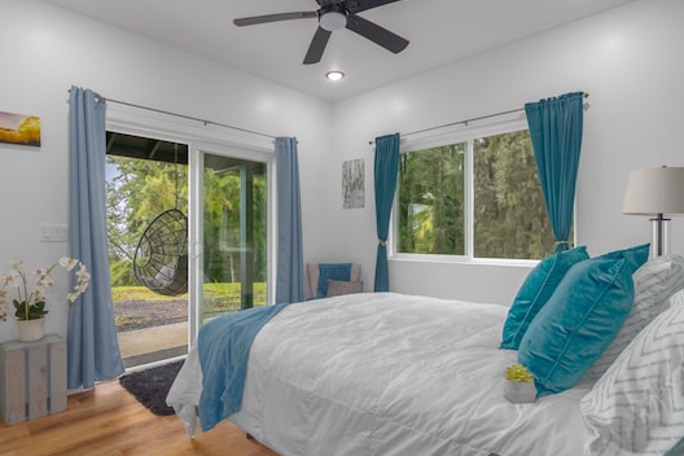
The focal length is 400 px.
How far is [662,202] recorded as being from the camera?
7.29 feet

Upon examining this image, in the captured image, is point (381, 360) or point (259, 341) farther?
point (259, 341)

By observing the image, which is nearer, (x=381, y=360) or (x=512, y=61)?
(x=381, y=360)

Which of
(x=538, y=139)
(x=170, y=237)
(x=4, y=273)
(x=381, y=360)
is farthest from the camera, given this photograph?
(x=170, y=237)

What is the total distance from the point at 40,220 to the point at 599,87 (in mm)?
4114

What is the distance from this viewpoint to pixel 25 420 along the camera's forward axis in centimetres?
241

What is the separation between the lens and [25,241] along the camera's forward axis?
2697 millimetres

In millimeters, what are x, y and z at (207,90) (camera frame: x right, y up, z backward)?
(-1248, 1275, -3736)

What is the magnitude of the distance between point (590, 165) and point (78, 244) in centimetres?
378

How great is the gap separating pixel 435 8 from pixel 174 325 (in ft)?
15.2

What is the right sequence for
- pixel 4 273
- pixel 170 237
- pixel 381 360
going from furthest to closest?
pixel 170 237 > pixel 4 273 > pixel 381 360

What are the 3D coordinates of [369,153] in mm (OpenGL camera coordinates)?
(300, 815, -4474)

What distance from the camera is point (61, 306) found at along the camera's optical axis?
2829mm

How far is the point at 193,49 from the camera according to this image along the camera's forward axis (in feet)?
11.7

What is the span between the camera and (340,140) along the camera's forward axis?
4806 millimetres

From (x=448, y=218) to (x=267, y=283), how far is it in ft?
6.56

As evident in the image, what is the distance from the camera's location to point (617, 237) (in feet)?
9.62

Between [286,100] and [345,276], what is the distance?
203 centimetres

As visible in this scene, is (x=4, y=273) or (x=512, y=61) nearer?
(x=4, y=273)

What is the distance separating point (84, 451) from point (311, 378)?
1485mm

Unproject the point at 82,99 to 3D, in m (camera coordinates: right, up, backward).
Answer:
(-1.88, 0.93, -2.88)

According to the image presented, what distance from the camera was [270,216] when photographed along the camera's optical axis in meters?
4.41

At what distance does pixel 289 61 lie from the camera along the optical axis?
3.79 meters
